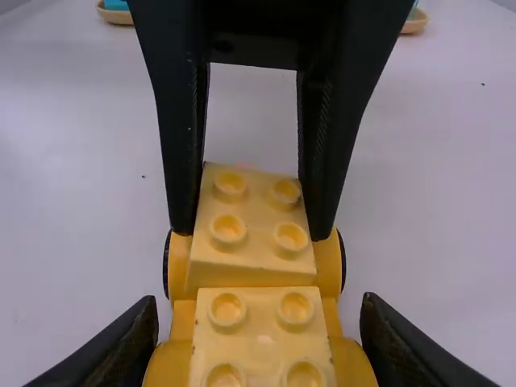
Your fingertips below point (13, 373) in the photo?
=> No.
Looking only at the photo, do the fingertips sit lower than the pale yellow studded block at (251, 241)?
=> Yes.
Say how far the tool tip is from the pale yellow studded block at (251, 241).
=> Approximately 24 millimetres.
